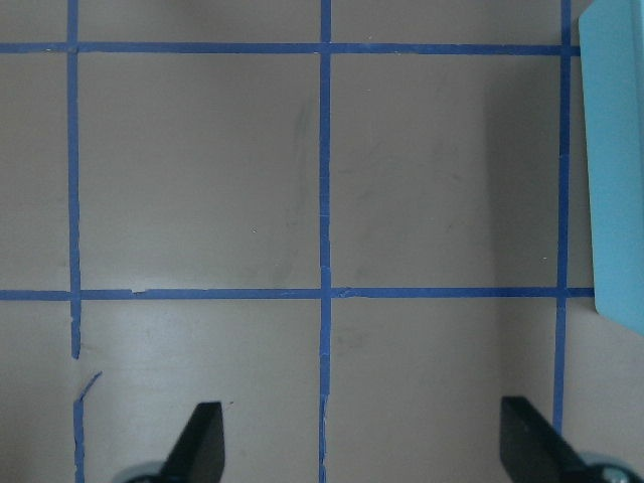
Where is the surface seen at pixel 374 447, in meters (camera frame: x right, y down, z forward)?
(0.052, 0.210, 0.477)

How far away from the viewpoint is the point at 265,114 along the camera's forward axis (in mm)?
454

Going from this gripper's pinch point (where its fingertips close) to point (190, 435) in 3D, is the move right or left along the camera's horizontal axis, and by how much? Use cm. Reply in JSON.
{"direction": "left", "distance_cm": 4.7}

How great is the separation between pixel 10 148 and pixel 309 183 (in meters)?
0.29

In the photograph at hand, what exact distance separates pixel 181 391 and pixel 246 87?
12.12 inches

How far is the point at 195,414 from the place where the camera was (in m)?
0.14

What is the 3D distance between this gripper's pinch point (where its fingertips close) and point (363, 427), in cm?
34.3

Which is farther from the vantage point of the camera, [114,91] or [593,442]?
[593,442]

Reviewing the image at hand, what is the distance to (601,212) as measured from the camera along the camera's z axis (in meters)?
0.45

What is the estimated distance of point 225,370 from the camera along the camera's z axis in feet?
1.54

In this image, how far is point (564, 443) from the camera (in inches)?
4.57

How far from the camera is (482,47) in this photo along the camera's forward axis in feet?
1.50

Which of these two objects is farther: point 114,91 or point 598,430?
point 598,430

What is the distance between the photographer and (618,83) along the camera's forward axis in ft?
1.32

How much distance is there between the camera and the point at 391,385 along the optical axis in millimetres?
474

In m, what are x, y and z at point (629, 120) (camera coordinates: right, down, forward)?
(0.256, -0.102, 0.390)

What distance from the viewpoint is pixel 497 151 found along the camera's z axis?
1.515 ft

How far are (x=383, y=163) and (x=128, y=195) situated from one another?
0.25 m

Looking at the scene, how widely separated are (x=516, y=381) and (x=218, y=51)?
0.44 m

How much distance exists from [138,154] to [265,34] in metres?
0.17

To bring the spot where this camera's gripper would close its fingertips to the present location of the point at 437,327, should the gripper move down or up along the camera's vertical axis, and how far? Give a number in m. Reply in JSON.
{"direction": "down", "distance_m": 0.029}

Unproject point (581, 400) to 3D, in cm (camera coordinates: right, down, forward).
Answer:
(26.4, 16.4, 47.9)

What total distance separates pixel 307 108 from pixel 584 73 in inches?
10.72

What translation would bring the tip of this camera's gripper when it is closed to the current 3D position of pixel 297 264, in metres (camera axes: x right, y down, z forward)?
(-0.038, -0.035, 0.304)
